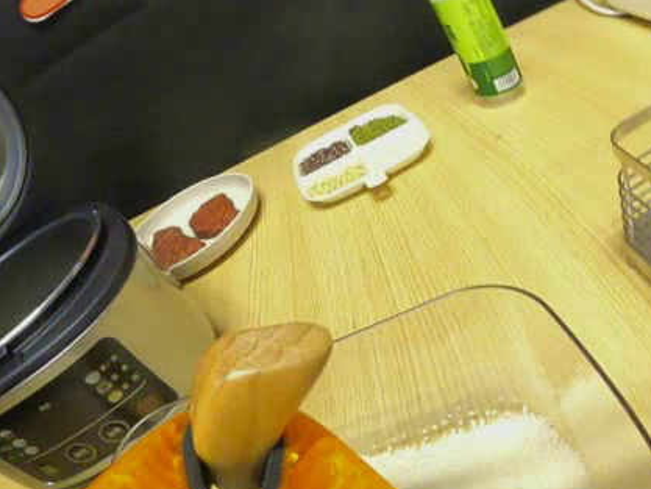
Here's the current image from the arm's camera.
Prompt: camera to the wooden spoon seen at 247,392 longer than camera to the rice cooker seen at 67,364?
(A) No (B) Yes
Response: A

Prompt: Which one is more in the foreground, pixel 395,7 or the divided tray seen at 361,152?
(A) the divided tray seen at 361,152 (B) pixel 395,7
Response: A

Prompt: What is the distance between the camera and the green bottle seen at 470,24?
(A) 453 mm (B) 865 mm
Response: A

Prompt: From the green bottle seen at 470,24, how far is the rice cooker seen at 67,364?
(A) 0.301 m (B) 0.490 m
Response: B

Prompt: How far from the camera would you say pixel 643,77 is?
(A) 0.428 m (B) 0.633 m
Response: A

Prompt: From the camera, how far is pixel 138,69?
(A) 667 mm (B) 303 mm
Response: A

